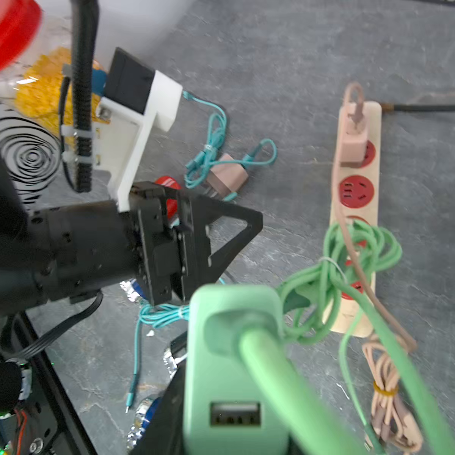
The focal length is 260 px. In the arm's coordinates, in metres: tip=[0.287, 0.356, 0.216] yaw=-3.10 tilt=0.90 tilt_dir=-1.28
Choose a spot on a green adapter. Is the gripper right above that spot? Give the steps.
Green adapter: at (233, 354)
Spot straight below the gripper: (236, 371)
Offset right in the image ~ 0.009 m
Offset up in the image ~ 0.007 m
Image right, in the arm's axes = (cos(yaw), sin(yaw)) = (cos(-3.10), sin(-3.10)) = (-0.999, -0.042)
Image up, in the arm's axes = (-sin(yaw), cos(yaw)) = (0.042, -0.999)
Move = offset right * image right + offset up * image up = 0.009 * (-0.999, -0.042) + 0.007 * (0.042, -0.999) = (-0.009, -0.007) m
New position = tip + move = (0.287, 0.356) + (-0.009, -0.007) = (0.278, 0.349) m
Length of the move = sqrt((-0.009)**2 + (-0.007)**2) = 0.011 m
Lined up (within 0.02 m)? 0.011 < 0.02, so yes
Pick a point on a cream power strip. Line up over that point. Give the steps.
Cream power strip: at (347, 325)
Spot straight below the gripper: (236, 371)
Offset right in the image ~ 0.057 m
Offset up in the image ~ 0.024 m
Image right, in the arm's axes = (cos(yaw), sin(yaw)) = (cos(-3.10), sin(-3.10)) = (-0.999, -0.042)
Image up, in the arm's axes = (-sin(yaw), cos(yaw)) = (0.042, -0.999)
Move = offset right * image right + offset up * image up = 0.057 * (-0.999, -0.042) + 0.024 * (0.042, -0.999) = (-0.056, -0.026) m
New position = tip + move = (0.287, 0.356) + (-0.056, -0.026) = (0.231, 0.330) m
Length of the move = sqrt((-0.056)**2 + (-0.026)**2) = 0.062 m
Already lined up (within 0.02 m)? 0.062 >= 0.02, so no
